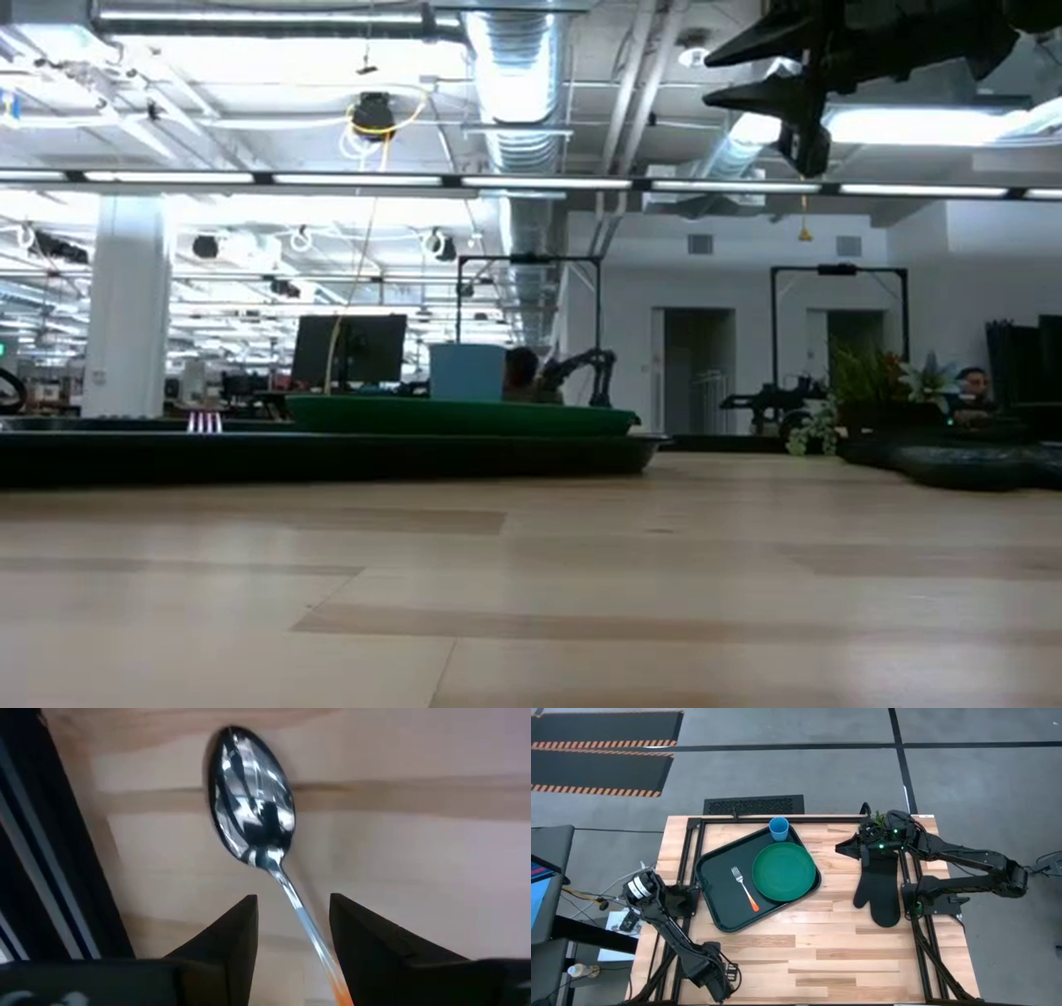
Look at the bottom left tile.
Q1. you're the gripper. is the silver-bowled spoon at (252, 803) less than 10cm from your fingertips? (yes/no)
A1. Yes

